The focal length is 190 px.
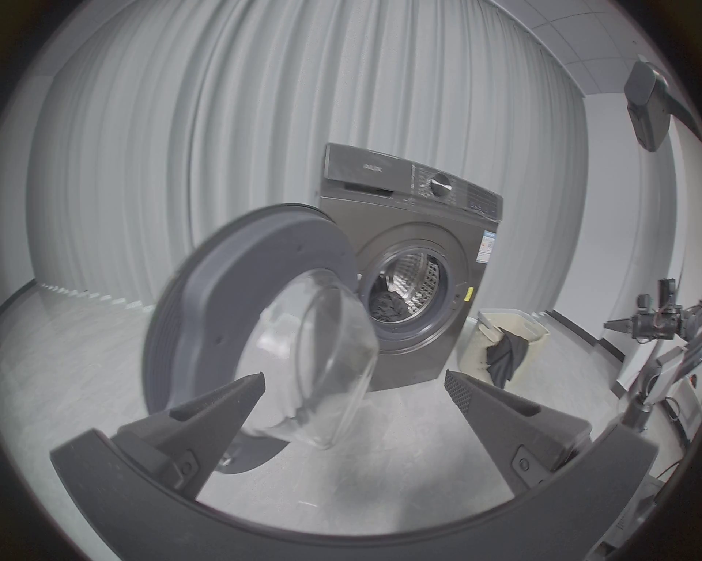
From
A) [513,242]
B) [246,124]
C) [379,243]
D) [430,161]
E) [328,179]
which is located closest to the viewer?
[328,179]

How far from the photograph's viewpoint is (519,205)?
3.389 ft

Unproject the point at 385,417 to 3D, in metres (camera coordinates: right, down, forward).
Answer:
(0.130, 0.512, 0.604)

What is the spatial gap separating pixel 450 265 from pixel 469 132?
0.94m

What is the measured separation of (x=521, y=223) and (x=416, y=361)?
4.348ft

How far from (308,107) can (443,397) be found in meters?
1.45

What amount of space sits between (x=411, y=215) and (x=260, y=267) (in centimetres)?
40.0

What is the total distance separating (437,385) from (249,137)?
143.6 centimetres

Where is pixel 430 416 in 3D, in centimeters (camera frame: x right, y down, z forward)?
(31.0, 53.1, 60.6)

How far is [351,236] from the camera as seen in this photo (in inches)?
17.65

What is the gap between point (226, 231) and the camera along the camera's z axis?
0.529 feet

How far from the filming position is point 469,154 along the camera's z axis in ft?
2.86

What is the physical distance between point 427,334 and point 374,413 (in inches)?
14.19

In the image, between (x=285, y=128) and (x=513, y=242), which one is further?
(x=513, y=242)

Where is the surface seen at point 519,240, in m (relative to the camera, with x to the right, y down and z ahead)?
(1.299, -0.302, 1.144)

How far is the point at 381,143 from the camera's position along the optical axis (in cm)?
79.3

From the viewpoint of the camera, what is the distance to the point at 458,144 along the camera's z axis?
842 mm

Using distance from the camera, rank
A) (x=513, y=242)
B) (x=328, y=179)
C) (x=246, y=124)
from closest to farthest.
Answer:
(x=328, y=179) → (x=246, y=124) → (x=513, y=242)

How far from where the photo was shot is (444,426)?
54.9 centimetres

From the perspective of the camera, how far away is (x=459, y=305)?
0.63 meters

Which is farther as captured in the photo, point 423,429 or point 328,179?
point 423,429

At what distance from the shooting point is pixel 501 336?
63.1 cm

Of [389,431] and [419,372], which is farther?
[419,372]
